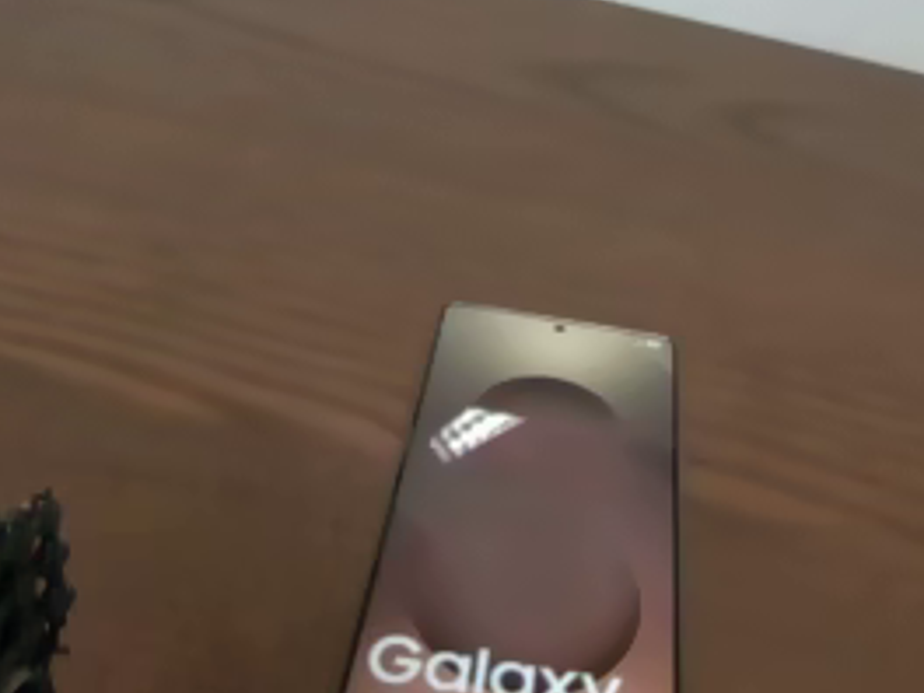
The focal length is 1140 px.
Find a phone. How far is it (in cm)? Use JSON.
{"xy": [512, 670], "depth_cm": 25.7}
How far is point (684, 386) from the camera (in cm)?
36.6
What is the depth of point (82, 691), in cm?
24.1
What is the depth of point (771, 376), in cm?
38.0
